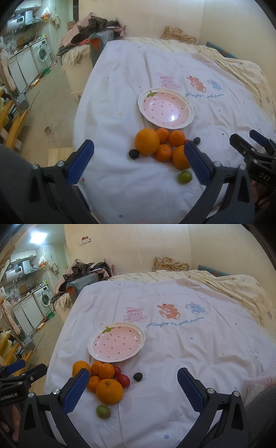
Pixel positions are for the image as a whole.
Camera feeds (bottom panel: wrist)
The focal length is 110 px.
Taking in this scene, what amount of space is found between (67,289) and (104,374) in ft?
1.93

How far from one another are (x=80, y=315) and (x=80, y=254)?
5.223ft

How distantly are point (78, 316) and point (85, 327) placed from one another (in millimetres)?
86

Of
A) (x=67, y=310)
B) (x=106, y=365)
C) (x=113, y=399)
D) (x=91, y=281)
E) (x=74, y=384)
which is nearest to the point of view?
(x=74, y=384)

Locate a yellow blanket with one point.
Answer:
(233, 284)

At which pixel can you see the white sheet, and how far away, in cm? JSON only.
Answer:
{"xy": [172, 362], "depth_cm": 28.3}

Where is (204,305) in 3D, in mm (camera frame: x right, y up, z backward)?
(404, 193, -485)

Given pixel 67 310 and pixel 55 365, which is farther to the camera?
pixel 67 310

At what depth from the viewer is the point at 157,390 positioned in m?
0.22

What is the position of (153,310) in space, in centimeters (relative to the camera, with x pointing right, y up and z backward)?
(9.4, 13.7, -49.6)

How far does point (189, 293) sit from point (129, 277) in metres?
0.63

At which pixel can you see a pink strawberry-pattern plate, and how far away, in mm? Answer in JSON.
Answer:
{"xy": [141, 343], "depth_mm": 337}

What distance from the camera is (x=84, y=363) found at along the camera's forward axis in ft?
0.85

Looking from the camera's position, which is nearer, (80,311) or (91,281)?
(80,311)

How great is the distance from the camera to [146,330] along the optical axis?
0.40m

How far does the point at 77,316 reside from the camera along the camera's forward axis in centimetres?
48.2

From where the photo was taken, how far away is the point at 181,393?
0.20 meters

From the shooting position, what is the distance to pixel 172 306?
508 millimetres

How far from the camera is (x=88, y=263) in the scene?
1283mm

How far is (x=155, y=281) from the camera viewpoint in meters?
0.92

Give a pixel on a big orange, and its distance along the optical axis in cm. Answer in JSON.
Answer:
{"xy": [109, 391], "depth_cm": 19.7}
